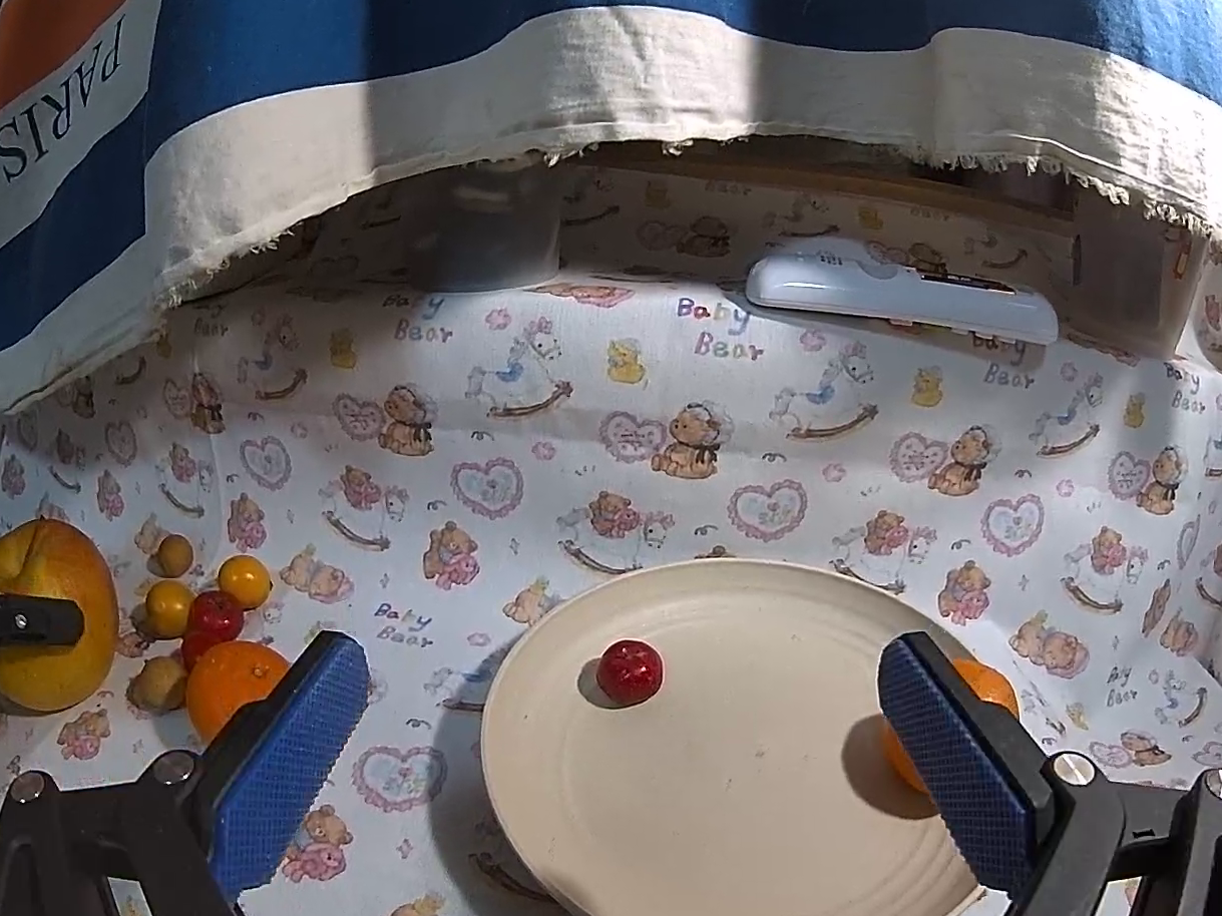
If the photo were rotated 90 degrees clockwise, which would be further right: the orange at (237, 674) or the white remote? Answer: The white remote
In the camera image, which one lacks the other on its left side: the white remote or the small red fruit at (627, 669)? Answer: The small red fruit
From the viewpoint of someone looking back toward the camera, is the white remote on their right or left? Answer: Left
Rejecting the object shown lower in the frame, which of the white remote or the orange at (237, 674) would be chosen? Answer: The white remote
